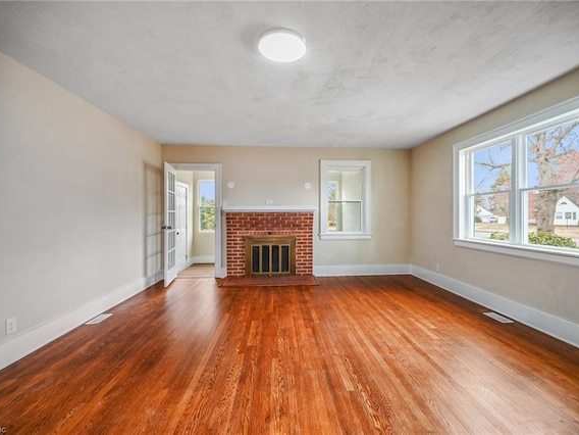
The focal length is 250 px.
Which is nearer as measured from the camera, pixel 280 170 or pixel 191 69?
pixel 191 69

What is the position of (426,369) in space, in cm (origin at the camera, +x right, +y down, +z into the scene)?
(103, 113, 186)

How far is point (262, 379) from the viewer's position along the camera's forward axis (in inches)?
70.1

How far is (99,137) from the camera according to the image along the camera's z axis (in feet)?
10.1

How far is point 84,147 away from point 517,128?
15.4 feet

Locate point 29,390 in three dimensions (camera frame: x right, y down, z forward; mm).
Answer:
(-1703, 1133, 1728)

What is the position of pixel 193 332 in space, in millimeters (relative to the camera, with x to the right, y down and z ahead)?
(-945, 1133, 2547)

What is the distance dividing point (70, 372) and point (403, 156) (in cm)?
539

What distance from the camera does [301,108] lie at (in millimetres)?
2997

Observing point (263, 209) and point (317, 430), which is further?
point (263, 209)

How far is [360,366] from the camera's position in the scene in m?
1.91

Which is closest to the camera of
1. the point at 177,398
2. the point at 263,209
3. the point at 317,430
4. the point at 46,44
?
the point at 317,430

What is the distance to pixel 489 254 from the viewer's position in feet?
10.1

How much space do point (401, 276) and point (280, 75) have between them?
4.04m

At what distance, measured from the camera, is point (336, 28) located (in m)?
1.69

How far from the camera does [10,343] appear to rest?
2.05 m

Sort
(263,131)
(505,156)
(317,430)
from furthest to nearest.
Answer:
1. (263,131)
2. (505,156)
3. (317,430)

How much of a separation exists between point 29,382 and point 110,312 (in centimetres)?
131

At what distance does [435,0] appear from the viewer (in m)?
1.45

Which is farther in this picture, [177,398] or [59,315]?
[59,315]

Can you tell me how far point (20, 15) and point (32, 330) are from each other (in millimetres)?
2342

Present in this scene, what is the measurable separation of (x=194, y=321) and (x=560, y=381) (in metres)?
3.11

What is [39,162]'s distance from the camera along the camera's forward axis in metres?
2.31
